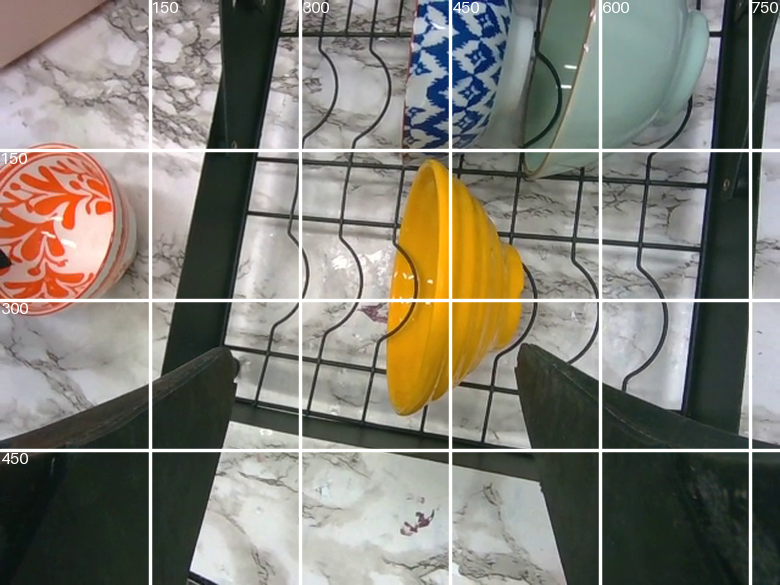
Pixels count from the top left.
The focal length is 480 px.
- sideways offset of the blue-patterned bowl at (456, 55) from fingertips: 3 centimeters right
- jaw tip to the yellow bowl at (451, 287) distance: 5 centimeters
